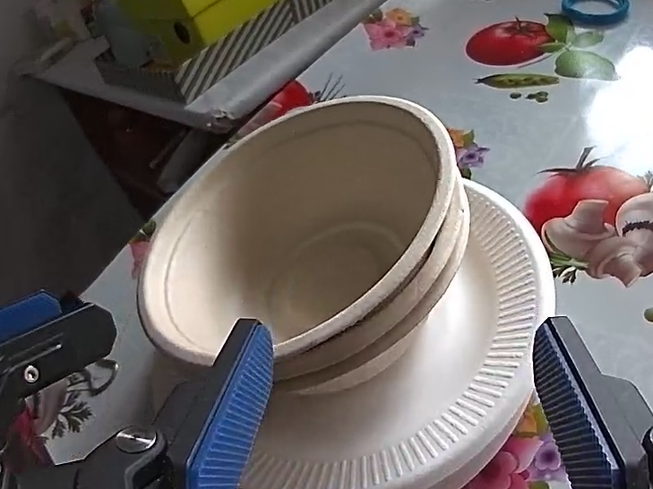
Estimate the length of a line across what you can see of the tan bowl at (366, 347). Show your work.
True span ~ 7.2 cm
Opposite edges: (313, 389), (469, 228)
Span in the image = sqrt((469 - 313)**2 + (389 - 228)**2) = 224 px
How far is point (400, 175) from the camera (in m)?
0.22
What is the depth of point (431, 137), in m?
0.20
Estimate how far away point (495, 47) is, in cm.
40.1
